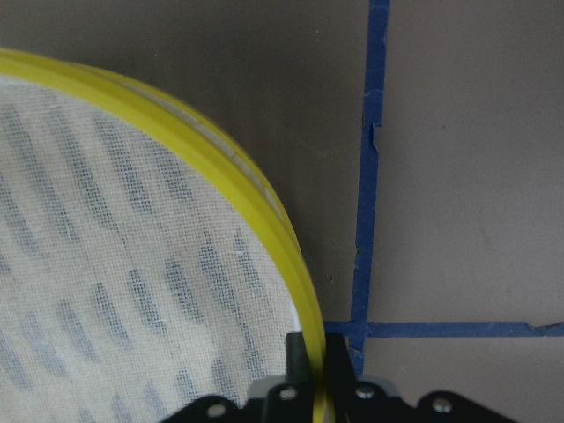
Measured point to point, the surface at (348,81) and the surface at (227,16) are 6.9cm apart.
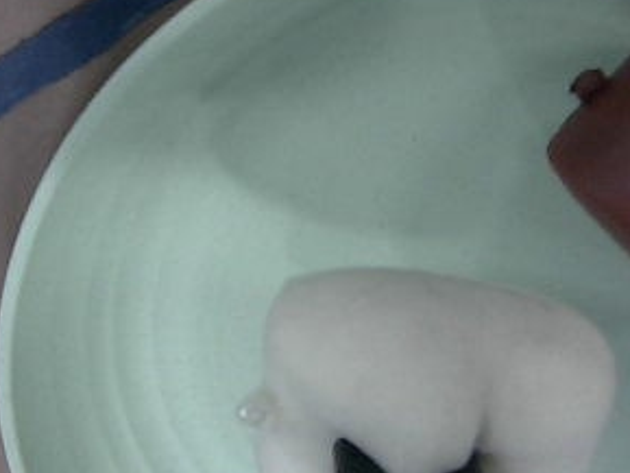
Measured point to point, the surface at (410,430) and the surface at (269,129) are 7.7cm apart.
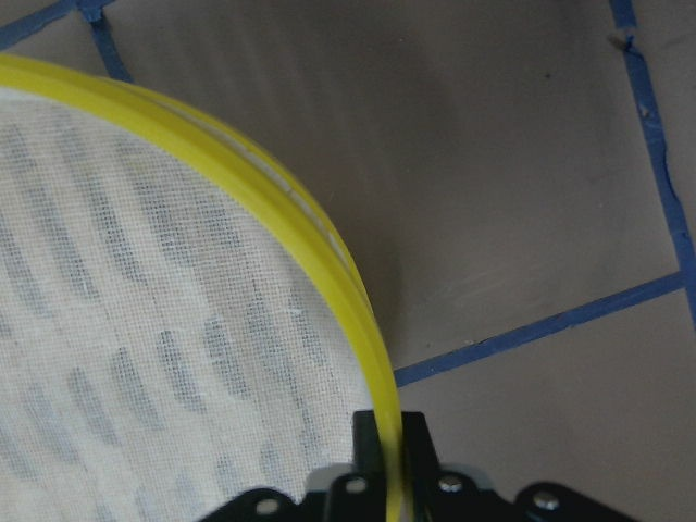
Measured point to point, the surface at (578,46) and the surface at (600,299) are 13.2cm apart.
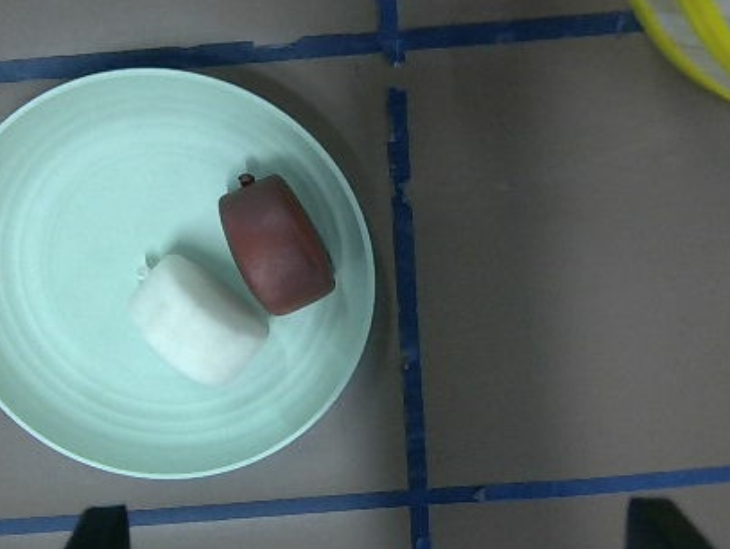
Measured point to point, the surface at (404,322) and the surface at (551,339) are 7.5cm apart.
